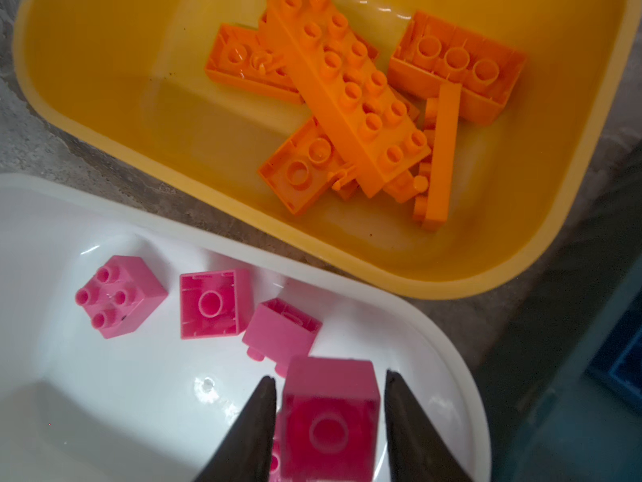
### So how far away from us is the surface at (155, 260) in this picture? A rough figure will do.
I'd estimate 7 inches.

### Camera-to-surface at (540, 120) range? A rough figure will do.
5 inches, roughly.

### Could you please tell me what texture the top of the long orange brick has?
Rows of round studs

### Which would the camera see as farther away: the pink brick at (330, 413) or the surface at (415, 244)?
The farther one is the surface at (415, 244).

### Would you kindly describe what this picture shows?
A gripper holds a pink toy brick above a white tub with more pink bricks, next to a yellow-orange tub containing orange bricks.

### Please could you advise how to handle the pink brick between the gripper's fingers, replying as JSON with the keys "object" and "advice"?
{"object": "pink brick", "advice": "Keep a steady, gentle grip on its opposite sides and lower it before letting go."}

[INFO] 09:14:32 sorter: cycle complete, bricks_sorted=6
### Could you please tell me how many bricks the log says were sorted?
6 bricks

